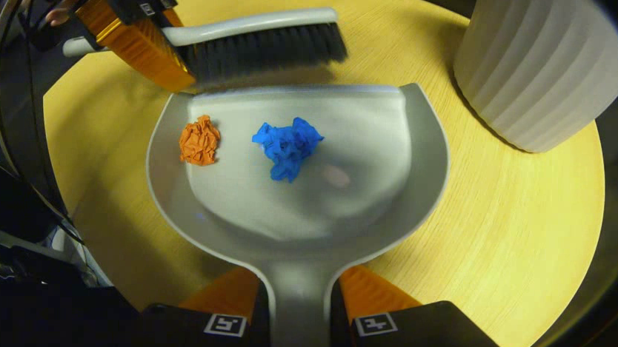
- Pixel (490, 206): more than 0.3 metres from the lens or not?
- no
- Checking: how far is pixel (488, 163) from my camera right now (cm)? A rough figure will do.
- 17 centimetres
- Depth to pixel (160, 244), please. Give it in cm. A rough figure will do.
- 16 centimetres
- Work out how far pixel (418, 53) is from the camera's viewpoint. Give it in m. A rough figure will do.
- 0.22 metres
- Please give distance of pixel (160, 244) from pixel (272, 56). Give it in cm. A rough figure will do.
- 19 centimetres
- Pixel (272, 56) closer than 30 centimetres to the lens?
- yes
